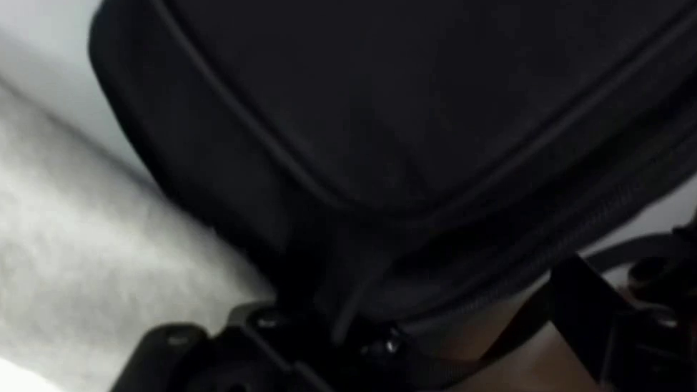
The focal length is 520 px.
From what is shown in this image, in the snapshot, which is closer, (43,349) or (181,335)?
(181,335)

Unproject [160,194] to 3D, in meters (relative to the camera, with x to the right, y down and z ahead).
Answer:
(-0.052, 0.000, 0.144)

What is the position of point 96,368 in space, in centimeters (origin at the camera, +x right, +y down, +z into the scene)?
(-7.4, 5.0, 14.9)

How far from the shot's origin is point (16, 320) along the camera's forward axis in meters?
0.143

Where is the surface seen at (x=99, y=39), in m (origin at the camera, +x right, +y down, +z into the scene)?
(-0.064, -0.040, 0.134)

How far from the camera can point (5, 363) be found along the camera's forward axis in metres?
0.181

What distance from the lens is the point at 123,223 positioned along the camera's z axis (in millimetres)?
135

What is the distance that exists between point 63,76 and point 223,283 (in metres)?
0.070

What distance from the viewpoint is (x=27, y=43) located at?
0.441 ft

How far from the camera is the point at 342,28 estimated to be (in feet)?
0.361

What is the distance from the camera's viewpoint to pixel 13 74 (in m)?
0.136

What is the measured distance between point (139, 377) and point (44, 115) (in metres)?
0.077

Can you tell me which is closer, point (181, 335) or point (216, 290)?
point (181, 335)

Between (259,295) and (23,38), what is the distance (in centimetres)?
9.1

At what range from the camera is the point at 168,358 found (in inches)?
3.99

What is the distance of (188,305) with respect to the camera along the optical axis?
5.70 inches

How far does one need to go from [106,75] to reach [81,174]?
0.088ft

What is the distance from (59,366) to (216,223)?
64mm

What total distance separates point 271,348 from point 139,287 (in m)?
0.056

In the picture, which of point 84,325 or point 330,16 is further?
point 84,325

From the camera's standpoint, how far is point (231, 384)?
0.111 metres
